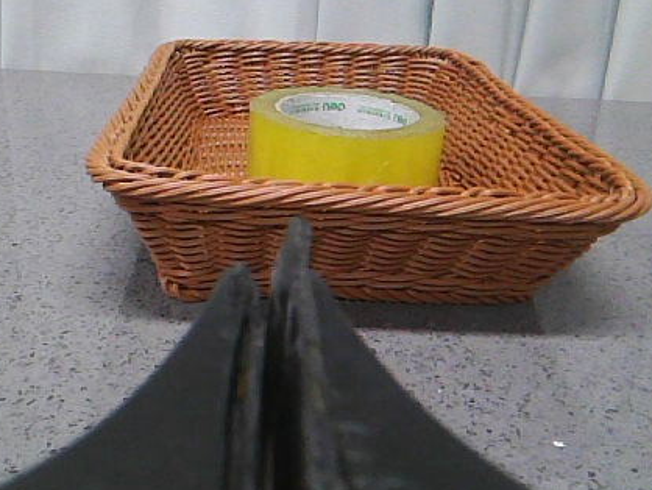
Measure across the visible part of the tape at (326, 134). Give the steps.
True size ≈ 10.5 cm
Edges: (250, 132), (443, 139)
Size in the image = √((443 − 250)² + (139 − 132)²) = 193 px
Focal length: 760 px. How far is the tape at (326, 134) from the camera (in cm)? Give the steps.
Depth = focal length × true size ÷ size in the image = 760 × 10.5 ÷ 193 = 41.3 cm
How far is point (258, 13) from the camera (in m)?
0.772
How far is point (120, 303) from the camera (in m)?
0.344
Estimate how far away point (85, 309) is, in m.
0.336
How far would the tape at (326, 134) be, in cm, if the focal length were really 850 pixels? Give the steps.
Depth = focal length × true size ÷ size in the image = 850 × 10.5 ÷ 193 = 46.2 cm
